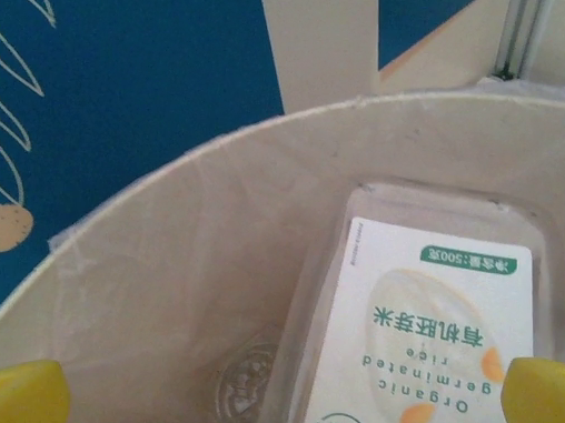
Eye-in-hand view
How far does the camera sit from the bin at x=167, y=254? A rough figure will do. 16 cm
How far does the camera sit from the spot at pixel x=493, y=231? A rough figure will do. 15 cm
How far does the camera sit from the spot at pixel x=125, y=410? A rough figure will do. 17 cm
